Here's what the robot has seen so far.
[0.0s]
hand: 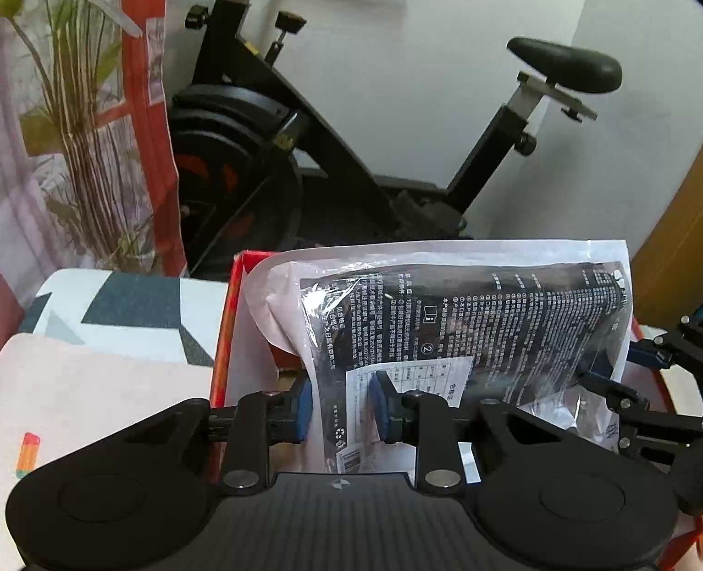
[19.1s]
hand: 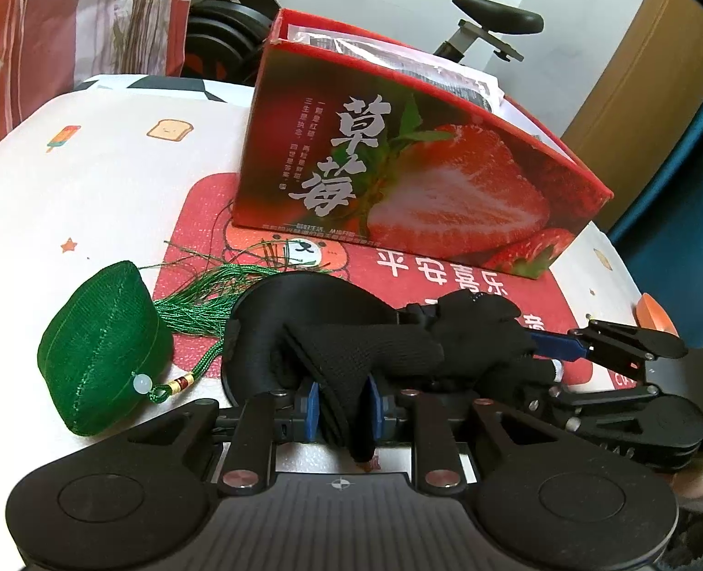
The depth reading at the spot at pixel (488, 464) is 7 centimetres.
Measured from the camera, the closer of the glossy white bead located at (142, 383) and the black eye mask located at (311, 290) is the glossy white bead.
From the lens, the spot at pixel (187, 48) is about 62 centimetres away.
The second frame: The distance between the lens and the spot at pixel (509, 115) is 36 centimetres.
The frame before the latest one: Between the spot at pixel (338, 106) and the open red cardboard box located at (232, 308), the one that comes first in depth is the open red cardboard box located at (232, 308).
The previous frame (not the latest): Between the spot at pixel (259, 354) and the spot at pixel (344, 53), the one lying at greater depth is the spot at pixel (344, 53).
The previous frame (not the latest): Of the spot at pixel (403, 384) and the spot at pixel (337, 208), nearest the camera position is the spot at pixel (403, 384).
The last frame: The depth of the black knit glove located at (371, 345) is 14 centimetres.
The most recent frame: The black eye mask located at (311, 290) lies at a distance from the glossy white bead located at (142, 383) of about 9 centimetres.
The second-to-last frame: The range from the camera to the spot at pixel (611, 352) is 18 centimetres.
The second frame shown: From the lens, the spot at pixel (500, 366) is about 17 centimetres away.
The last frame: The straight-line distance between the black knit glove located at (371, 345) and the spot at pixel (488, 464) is 8 centimetres.
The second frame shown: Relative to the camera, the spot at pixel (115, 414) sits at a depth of 10 centimetres.
